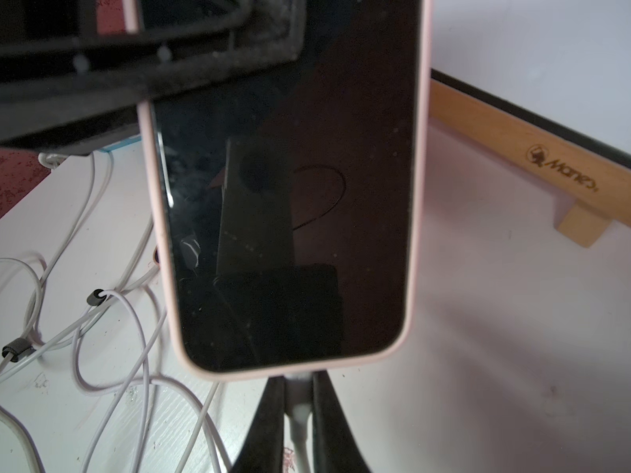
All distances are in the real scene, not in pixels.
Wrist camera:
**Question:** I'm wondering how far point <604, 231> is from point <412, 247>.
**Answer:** 184 mm.

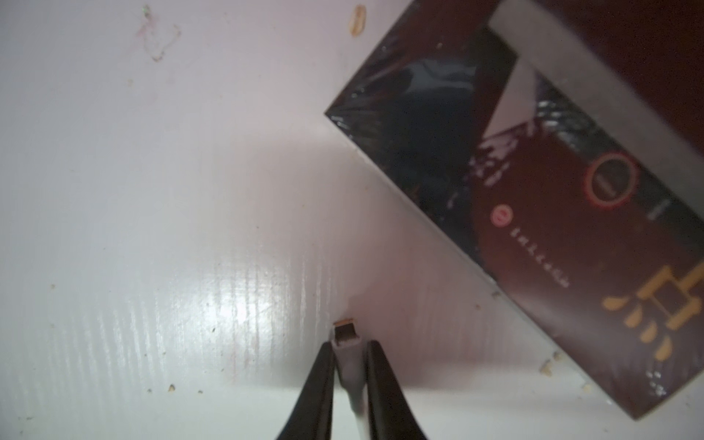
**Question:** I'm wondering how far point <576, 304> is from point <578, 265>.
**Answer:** 12 mm.

